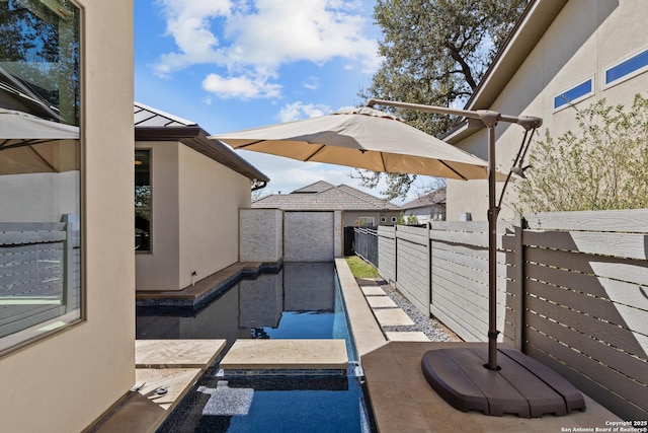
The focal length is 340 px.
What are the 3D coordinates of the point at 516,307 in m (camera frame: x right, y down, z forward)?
(1.98, 0.94, 3.48)

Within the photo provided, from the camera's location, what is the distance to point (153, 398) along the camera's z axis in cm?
291

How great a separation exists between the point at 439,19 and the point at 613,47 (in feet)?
37.0

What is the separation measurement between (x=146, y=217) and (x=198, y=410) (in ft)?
18.6

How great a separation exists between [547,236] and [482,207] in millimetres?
6491

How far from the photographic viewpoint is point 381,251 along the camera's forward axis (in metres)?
10.0

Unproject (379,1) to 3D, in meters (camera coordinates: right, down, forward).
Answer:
(2.50, -9.74, 15.38)

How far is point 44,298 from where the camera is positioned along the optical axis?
90.5 inches

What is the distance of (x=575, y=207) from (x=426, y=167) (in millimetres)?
1948

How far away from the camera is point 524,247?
333cm

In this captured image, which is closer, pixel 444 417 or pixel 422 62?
pixel 444 417

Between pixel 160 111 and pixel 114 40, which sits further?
pixel 160 111

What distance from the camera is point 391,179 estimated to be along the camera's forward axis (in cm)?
1773

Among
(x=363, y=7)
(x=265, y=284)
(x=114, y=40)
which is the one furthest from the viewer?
(x=363, y=7)

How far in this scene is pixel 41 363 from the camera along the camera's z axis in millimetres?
2041

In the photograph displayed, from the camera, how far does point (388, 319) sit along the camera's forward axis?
5926 millimetres

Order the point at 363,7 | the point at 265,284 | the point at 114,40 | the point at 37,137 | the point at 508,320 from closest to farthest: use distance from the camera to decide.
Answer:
1. the point at 37,137
2. the point at 114,40
3. the point at 508,320
4. the point at 265,284
5. the point at 363,7

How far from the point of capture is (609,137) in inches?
175

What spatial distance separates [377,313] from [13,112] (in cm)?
569

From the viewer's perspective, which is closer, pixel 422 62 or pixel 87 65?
pixel 87 65

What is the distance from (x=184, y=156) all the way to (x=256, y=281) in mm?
4588

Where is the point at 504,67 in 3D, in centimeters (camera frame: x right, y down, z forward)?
(427, -351, 801)

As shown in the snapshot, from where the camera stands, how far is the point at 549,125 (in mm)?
6504
